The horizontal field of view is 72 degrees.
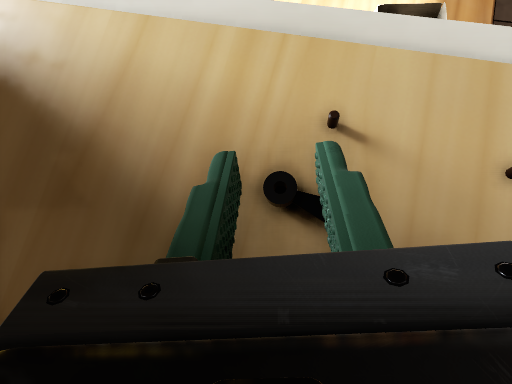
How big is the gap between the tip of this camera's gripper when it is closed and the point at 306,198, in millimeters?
35

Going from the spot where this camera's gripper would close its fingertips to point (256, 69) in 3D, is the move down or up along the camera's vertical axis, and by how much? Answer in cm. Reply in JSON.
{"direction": "up", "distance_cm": 6.3}

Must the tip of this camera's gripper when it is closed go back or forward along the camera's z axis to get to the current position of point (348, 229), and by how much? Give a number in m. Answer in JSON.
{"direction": "back", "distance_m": 0.062}

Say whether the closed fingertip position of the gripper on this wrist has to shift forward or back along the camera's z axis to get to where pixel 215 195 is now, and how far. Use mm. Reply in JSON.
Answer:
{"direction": "back", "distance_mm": 36}

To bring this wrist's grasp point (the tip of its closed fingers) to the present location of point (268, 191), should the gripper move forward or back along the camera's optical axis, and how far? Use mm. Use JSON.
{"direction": "forward", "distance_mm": 22}

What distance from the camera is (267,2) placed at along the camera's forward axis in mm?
237

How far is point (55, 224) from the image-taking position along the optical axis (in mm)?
208

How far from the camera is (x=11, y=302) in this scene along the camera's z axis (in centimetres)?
20.0

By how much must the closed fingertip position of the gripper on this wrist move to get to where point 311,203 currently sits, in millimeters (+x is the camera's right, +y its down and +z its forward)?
(20, 19, 24)

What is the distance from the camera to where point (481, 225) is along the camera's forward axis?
0.583ft

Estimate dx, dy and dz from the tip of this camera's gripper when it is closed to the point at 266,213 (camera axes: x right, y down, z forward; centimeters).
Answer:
(-0.4, 2.4, 3.0)

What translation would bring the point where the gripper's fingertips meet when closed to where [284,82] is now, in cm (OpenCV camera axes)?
(0.7, -5.3, 4.7)

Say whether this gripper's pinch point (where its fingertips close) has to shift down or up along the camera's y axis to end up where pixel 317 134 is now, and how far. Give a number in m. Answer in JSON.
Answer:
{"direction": "up", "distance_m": 0.020}

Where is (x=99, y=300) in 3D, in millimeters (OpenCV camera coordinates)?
(-33, 23, 74)

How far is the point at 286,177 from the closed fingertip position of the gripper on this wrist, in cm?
2.4

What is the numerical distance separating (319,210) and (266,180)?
3.2 centimetres

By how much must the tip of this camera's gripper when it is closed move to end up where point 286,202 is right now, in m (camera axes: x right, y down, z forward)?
(0.006, 0.018, 0.020)

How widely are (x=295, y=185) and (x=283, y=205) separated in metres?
0.01

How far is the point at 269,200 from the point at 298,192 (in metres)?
0.02

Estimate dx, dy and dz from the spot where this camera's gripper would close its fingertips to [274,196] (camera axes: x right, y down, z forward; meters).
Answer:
(0.000, 0.015, 0.021)
